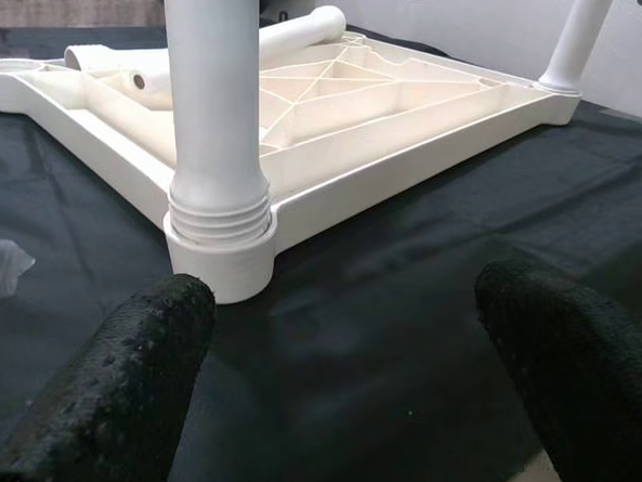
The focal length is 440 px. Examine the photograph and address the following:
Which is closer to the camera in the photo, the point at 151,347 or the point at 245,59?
the point at 151,347

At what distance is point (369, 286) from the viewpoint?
0.795 feet

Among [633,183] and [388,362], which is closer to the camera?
[388,362]

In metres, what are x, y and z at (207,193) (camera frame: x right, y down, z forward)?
(-0.047, -0.020, 0.182)

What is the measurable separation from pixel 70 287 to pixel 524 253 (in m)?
0.268

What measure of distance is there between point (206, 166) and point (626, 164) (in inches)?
17.23

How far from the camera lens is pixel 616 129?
535 mm

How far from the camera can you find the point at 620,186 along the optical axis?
38.4 centimetres

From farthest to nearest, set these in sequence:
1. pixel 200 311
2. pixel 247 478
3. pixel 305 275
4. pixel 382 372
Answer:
pixel 305 275
pixel 382 372
pixel 247 478
pixel 200 311

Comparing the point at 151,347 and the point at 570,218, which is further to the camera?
the point at 570,218

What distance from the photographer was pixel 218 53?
6.17 inches

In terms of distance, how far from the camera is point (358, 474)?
6.27 inches

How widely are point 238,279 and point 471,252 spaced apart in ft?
0.499

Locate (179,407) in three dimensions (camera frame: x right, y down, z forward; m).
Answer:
(-0.025, 0.029, 0.076)

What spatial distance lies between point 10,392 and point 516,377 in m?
0.184

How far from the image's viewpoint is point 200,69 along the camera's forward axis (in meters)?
0.159

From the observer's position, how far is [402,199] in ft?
1.034

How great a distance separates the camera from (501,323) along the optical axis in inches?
3.48

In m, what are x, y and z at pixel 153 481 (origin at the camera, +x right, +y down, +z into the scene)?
(-0.025, 0.036, 0.064)

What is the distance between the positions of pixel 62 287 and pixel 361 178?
0.174m

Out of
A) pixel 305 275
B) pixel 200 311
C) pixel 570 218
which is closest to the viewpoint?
pixel 200 311

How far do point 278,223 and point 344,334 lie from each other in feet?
0.222

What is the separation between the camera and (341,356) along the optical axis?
0.201 metres
